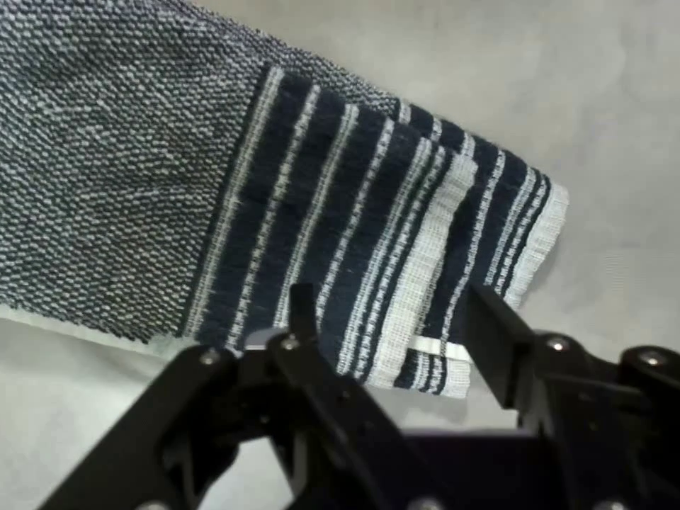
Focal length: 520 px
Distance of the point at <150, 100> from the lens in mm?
roughly 226 mm
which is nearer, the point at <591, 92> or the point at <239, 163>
the point at <239, 163>
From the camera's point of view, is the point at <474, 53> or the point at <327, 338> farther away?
the point at <474, 53>
